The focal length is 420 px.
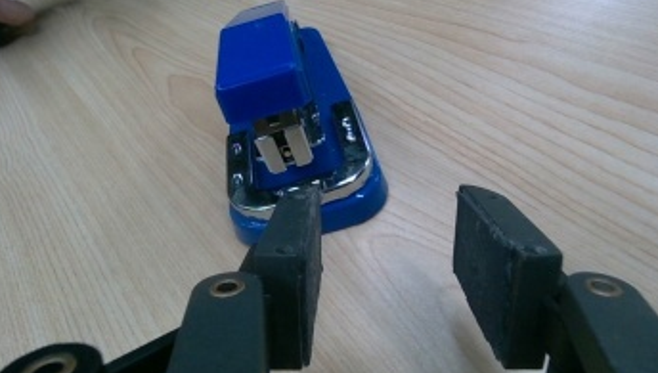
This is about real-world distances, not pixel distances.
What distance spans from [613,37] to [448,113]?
9.1cm

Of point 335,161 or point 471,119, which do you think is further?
point 471,119

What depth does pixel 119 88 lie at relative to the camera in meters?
0.257

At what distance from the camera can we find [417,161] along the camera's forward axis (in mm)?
162

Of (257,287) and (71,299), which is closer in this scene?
(257,287)

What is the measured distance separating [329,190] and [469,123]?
69 millimetres

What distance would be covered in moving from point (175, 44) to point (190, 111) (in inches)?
3.36

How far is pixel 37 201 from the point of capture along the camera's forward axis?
0.658 feet

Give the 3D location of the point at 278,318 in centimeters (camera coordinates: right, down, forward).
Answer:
(-0.9, 2.3, 7.2)

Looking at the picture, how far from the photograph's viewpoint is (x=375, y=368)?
0.112 metres

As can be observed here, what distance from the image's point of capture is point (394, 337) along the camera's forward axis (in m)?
0.117

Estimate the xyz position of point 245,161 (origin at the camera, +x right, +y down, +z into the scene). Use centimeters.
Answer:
(-3.1, -0.9, 16.1)

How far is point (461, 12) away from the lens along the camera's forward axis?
0.231 metres

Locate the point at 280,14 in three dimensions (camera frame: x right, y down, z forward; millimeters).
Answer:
(-16, -57, 140)

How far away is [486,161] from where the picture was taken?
154 millimetres

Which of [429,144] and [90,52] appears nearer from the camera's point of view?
[429,144]

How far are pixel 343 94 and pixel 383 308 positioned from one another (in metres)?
0.097

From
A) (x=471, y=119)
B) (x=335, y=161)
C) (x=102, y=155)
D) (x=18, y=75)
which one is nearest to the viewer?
(x=335, y=161)

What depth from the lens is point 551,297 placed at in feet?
0.221

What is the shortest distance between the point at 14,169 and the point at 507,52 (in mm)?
256

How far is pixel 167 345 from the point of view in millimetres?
66

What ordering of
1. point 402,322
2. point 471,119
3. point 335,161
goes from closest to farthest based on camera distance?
point 402,322 → point 335,161 → point 471,119
